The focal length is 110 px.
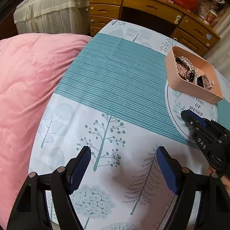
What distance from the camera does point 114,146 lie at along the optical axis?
0.188 m

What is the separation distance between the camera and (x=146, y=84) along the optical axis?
22.6 cm

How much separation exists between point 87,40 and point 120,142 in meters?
0.504

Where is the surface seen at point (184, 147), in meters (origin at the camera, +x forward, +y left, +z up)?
(0.195, -0.152, -0.071)

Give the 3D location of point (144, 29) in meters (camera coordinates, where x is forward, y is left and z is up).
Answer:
(0.294, -0.097, 0.311)

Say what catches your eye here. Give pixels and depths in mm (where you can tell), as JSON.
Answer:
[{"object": "tree-printed sheet", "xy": [105, 110], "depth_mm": 206}, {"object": "pink quilt", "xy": [17, 84]}]

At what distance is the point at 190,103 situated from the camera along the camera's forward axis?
225 millimetres

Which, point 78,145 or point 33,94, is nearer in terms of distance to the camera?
point 78,145

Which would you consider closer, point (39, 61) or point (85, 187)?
point (85, 187)

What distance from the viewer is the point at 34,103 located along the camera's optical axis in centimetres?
33.9

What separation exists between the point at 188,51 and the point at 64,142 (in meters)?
0.383

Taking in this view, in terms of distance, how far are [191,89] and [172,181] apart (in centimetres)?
22.7

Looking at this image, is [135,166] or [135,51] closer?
[135,166]

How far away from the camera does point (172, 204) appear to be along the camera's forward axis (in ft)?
0.517

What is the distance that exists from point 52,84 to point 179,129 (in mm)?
454

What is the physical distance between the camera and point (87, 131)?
193 mm

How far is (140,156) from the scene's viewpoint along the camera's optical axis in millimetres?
186

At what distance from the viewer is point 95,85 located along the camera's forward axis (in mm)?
218
